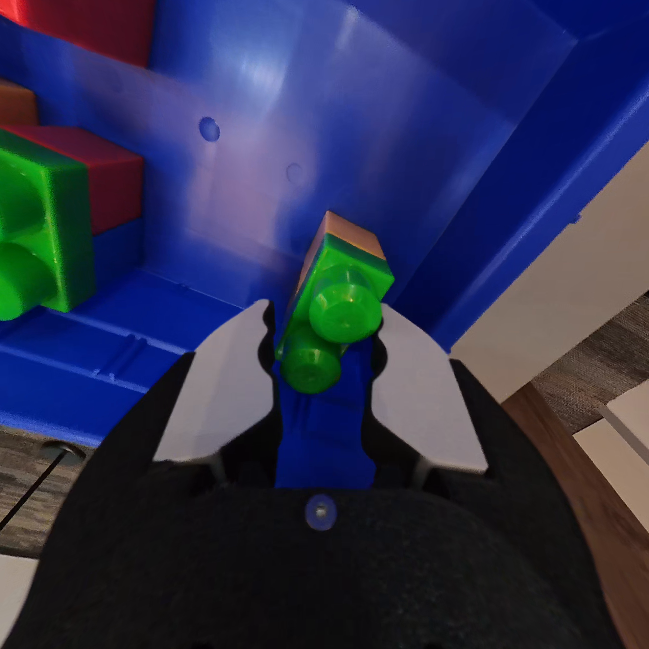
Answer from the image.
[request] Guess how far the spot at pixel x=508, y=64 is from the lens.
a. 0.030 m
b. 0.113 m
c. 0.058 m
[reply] b
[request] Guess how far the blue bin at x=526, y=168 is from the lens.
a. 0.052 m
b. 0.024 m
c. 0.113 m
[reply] c
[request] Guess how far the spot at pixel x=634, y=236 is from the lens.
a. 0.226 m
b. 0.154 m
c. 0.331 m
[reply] b
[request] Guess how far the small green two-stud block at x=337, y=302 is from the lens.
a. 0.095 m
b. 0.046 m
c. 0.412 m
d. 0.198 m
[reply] a
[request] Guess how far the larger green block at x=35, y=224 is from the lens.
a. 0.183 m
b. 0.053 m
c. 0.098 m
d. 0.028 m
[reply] c
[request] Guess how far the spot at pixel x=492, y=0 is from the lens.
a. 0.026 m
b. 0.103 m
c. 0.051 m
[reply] b
